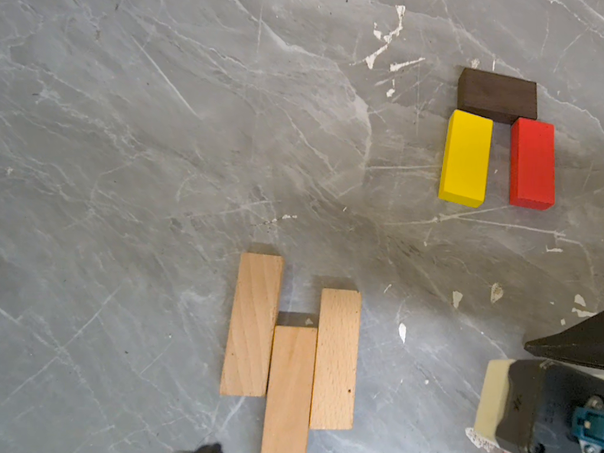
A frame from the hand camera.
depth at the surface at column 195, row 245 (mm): 268
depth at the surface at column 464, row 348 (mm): 242
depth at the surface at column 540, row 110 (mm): 283
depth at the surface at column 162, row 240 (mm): 270
